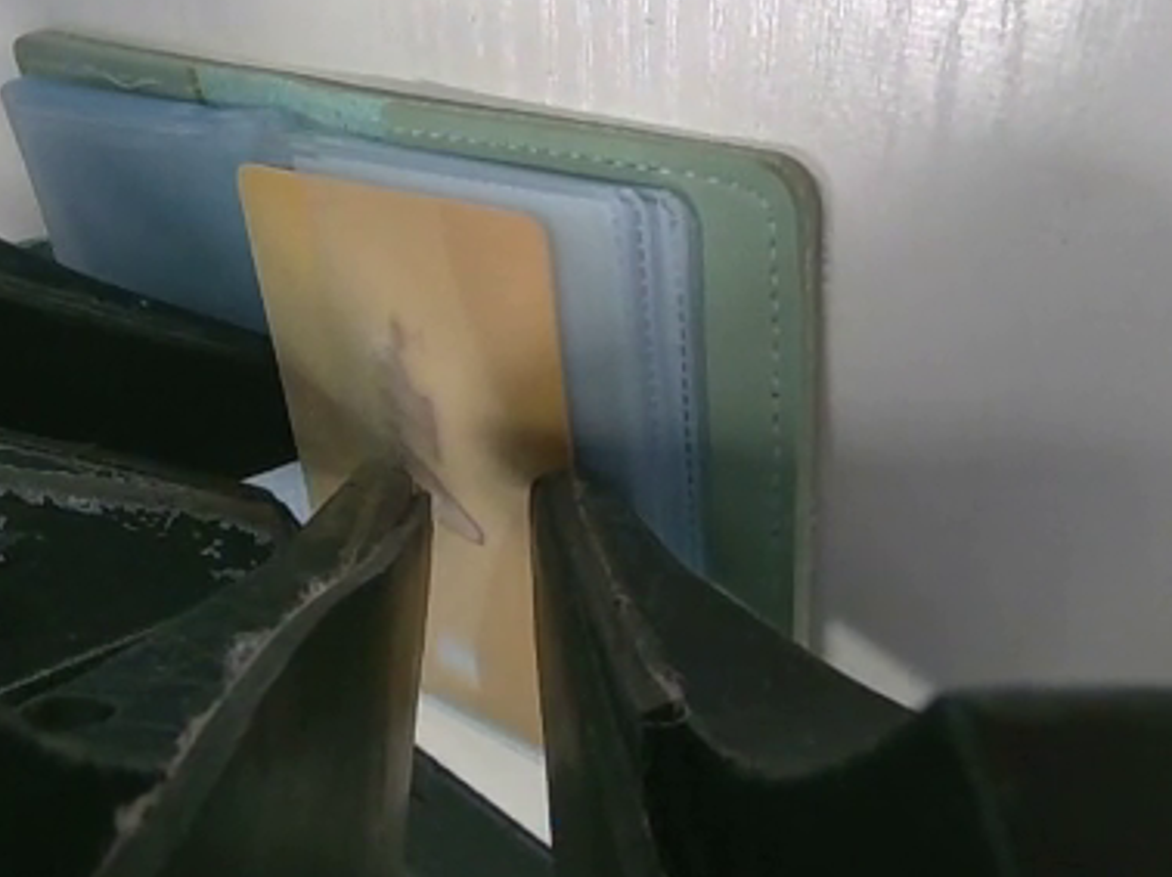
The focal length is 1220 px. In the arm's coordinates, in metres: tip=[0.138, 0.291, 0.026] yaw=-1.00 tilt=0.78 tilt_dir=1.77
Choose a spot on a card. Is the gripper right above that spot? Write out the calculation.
Card: pixel (410, 314)
Where the gripper would land: (531, 455)
Offset right in the image ≈ -0.021 m
Offset up in the image ≈ 0.012 m
Image right, in the arm's axes = (cos(yaw), sin(yaw)) = (cos(-1.00), sin(-1.00)) = (0.540, -0.841)
Image up, in the arm's axes = (-sin(yaw), cos(yaw)) = (0.841, 0.540)
Move = offset right × image right + offset up × image up = -0.021 × (0.540, -0.841) + 0.012 × (0.841, 0.540) = (-0.001, 0.024) m
Target = tip + move = (0.138, 0.291) + (-0.001, 0.024) = (0.137, 0.315) m
Distance to move = √((-0.001)² + 0.024²) = 0.024 m
Lined up (within 0.02 m)? 0.024 ≥ 0.02, so no
